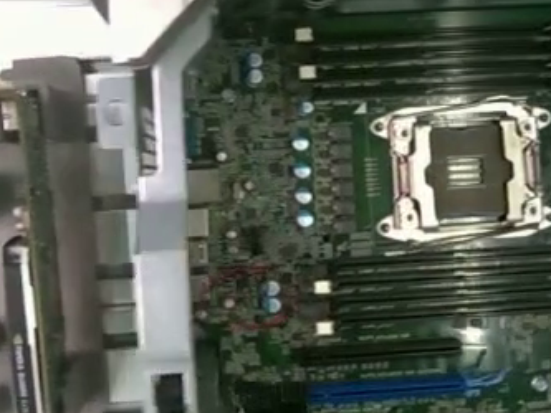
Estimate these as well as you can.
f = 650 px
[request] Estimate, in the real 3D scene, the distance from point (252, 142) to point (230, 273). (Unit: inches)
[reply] 2.8in
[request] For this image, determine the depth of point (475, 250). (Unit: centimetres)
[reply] 36.6cm
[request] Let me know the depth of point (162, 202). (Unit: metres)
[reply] 0.220m
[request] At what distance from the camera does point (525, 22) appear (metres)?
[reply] 0.361m
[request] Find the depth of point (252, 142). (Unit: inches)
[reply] 14.0in
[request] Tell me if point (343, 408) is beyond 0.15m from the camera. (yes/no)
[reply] yes
